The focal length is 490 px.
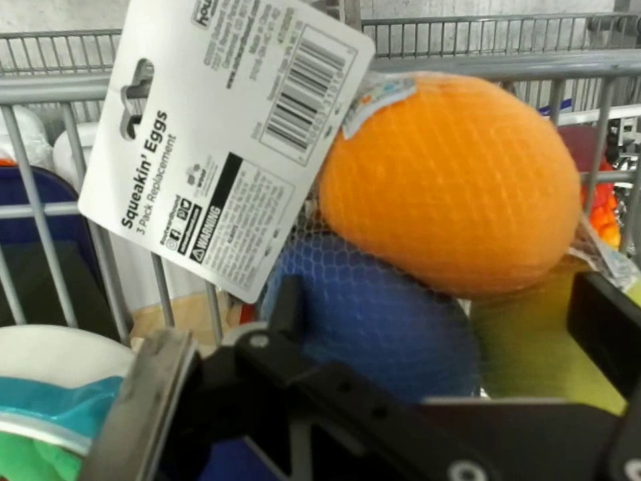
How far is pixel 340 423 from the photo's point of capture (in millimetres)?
83

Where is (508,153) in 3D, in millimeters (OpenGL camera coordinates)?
(54, 25, -137)

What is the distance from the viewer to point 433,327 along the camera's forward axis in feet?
0.493

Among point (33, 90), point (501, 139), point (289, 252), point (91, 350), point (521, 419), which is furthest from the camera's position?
point (91, 350)

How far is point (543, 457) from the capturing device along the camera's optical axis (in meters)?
0.080

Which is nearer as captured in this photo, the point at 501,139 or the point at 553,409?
the point at 553,409

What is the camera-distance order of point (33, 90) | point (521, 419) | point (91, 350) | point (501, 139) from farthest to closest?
point (91, 350) > point (33, 90) > point (501, 139) > point (521, 419)

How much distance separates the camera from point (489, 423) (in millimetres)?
88

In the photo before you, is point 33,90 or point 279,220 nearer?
point 279,220

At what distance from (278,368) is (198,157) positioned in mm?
84

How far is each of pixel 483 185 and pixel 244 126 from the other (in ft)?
0.245

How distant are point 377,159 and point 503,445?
0.275 ft

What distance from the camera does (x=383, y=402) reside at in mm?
86

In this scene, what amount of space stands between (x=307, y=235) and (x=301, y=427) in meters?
0.075

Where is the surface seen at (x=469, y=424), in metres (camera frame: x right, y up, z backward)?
(0.027, -0.033, -0.087)

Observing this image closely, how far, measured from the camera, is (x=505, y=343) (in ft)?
0.542

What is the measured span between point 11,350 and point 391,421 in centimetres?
17.1

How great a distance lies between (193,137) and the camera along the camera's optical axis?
0.159 metres

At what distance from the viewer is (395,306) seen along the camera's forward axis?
148mm

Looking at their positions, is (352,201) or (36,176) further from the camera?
(36,176)

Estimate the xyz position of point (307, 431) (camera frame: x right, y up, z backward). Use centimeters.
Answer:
(-0.2, -3.7, -9.6)

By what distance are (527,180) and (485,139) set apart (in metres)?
0.017

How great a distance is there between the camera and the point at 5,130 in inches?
23.80
